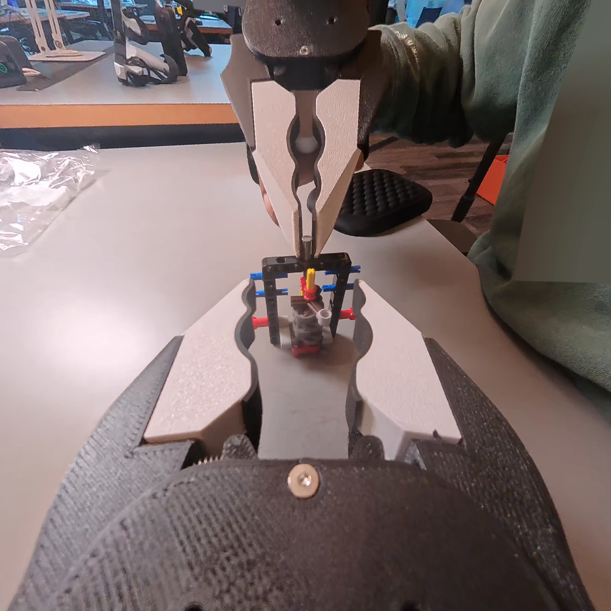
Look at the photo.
Depth ordering question: the short grey axle near <306, 248> in front of the lego build near <340, 291> relative to the camera?
=> yep
What's the difference between how far point <463, 184> is and how far the black chair seat near <380, 201> is from the camera in millimetres? Just the number.
=> 1732
Pick the nearer of point <341, 80> and point <546, 400>.
=> point <341, 80>
I'm wondering how far the black chair seat near <380, 201> is from the lego build near <340, 291>. [millimetres] Just the number.
=> 235
Estimate the depth separation of point <173, 100> relative to point <111, 385>. [millimetres] Just the number.
=> 294
whats closer to the camera point <292, 328> or point <158, 258>
=> point <292, 328>
distance the short grey axle near <306, 248> and point <463, 184>
[millimetres] Just the number.
=> 2508
